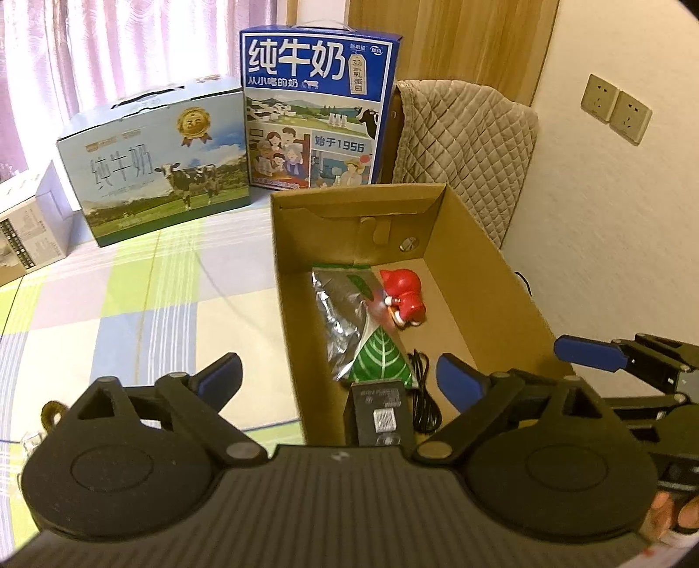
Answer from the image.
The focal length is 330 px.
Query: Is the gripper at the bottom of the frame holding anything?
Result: No, the gripper's jaws are open and nothing is held between them.
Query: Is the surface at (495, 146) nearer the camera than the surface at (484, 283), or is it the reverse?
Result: surface at (484, 283)
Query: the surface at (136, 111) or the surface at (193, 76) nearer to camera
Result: surface at (136, 111)
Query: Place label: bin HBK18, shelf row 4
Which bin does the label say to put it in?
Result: The label says it goes in bin HBK18.
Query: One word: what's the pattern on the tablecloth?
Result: Checked
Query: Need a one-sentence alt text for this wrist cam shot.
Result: A black gripper with blue pads reaches toward an open cardboard box of small items on a table, with milk cartons behind it.
